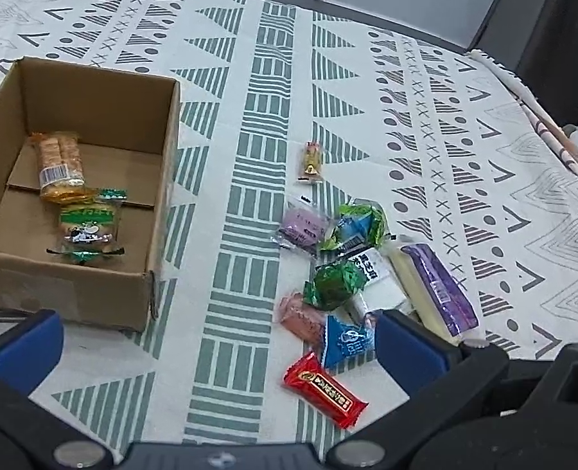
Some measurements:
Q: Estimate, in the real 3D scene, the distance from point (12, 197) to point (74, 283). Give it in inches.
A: 6.4 inches
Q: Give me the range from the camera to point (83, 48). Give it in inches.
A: 21.0 inches
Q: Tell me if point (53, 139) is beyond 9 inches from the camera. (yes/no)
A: yes
